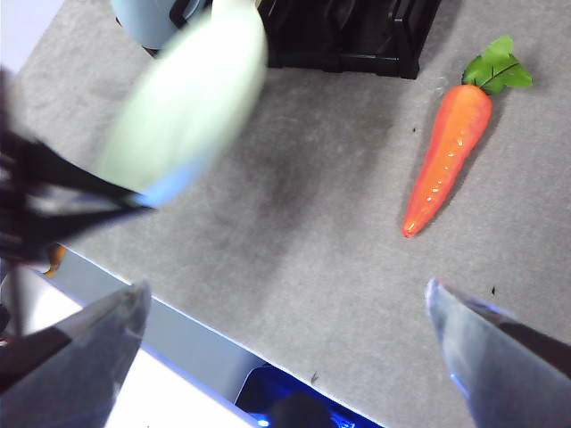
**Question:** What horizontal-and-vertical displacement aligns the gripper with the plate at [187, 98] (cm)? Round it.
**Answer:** 9 cm to the left, 4 cm up

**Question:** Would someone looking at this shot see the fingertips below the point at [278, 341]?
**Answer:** no

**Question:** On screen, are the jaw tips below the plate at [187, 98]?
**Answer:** yes

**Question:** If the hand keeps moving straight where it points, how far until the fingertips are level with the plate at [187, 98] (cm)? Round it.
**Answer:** about 25 cm

